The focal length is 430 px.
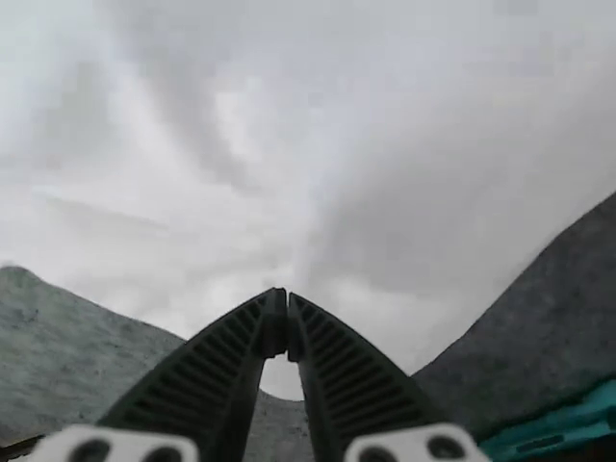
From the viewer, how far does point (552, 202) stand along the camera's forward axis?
119mm

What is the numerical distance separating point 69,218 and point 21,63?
0.050m

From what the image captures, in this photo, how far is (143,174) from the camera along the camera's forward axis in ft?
0.434

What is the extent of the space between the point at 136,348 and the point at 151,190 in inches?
3.20

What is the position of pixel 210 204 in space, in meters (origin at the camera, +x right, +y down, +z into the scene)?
(-0.033, -0.008, 0.135)

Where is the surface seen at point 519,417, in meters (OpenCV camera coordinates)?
(0.080, 0.074, 0.173)

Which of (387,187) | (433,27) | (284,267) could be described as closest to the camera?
(433,27)

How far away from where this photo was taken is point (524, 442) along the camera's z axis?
0.164 m

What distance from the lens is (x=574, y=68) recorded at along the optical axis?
101 mm

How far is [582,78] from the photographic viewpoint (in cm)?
10.2

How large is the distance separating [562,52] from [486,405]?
13.2cm

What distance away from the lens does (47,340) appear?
187 mm

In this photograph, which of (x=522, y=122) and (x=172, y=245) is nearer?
(x=522, y=122)

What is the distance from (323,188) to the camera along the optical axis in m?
0.126

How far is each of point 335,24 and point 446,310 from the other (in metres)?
0.096

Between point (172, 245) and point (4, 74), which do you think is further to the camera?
point (172, 245)

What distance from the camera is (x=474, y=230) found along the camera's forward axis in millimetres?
128

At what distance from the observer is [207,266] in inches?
5.90

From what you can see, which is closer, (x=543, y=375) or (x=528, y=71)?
(x=528, y=71)

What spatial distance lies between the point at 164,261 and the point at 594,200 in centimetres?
13.4

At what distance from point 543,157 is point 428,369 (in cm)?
9.0

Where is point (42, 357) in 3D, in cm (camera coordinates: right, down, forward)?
(-12.3, 5.7, 19.5)

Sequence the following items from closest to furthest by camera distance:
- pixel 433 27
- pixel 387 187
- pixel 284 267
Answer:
pixel 433 27 → pixel 387 187 → pixel 284 267
